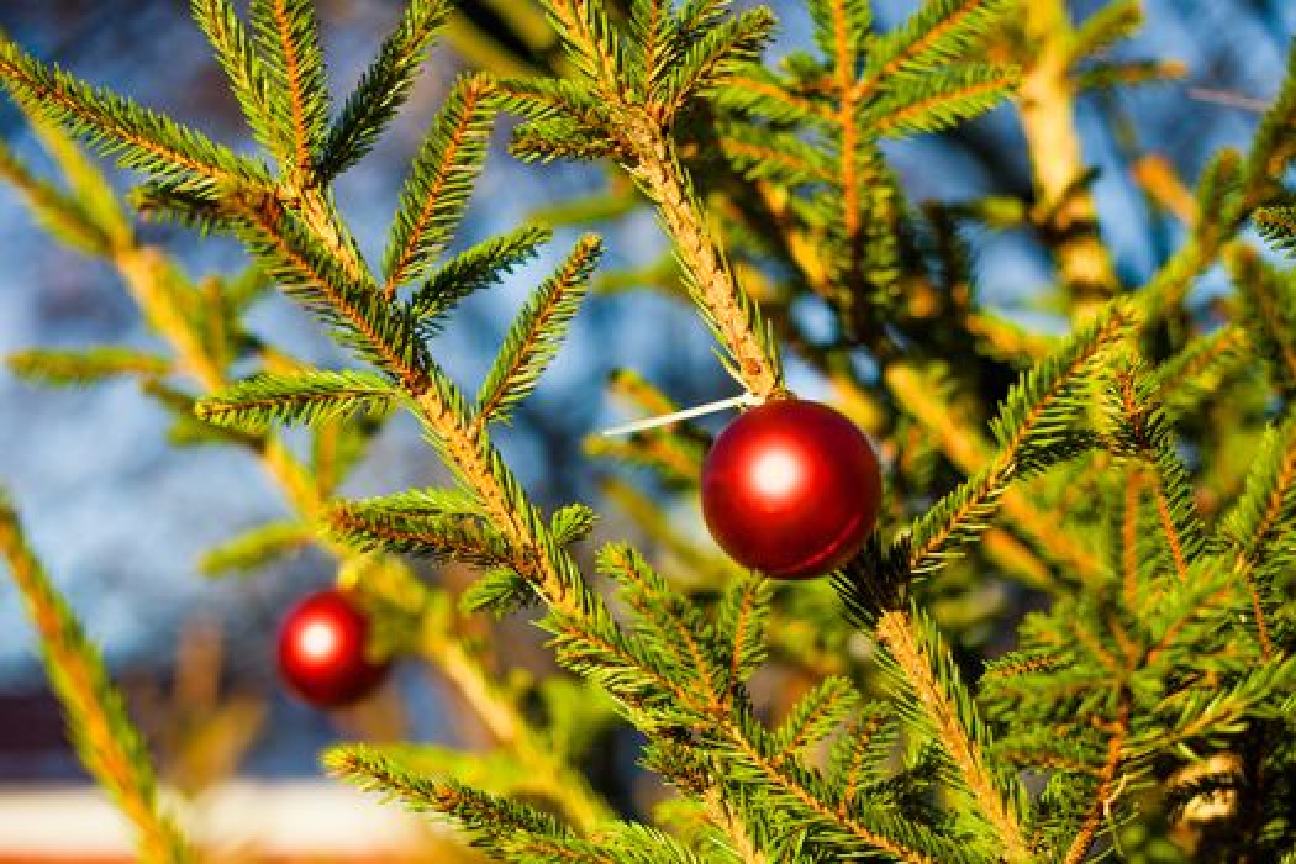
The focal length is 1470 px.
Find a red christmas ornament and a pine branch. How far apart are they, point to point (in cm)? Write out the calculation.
Red christmas ornament: at (791, 490), depth: about 48.4 cm
Pine branch: at (1018, 445), depth: about 50.1 cm
Offset in the image plane: about 8.0 cm
Depth offset = 50.1 - 48.4 = 1.7 cm
Straight-line distance = sqrt(offset in the image plane^2 + depth offset^2) = sqrt(8.0^2 + 1.7^2) = 8.2 cm
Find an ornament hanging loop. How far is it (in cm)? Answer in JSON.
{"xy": [682, 415], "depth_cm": 50.6}
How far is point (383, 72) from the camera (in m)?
0.511
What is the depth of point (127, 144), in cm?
48.9
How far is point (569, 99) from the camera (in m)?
0.502
